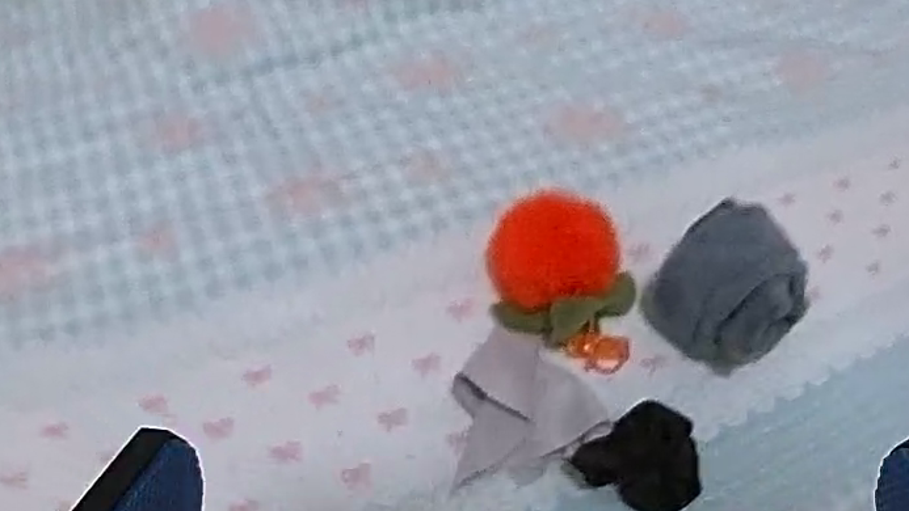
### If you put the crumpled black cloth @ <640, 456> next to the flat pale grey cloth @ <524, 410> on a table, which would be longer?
flat pale grey cloth

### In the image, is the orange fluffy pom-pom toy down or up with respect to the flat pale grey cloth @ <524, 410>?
up

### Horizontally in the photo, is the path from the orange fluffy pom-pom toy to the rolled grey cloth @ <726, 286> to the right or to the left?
right

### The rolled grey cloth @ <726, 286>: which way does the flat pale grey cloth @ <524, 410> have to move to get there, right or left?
right

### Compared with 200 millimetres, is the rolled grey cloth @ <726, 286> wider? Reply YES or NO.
NO.

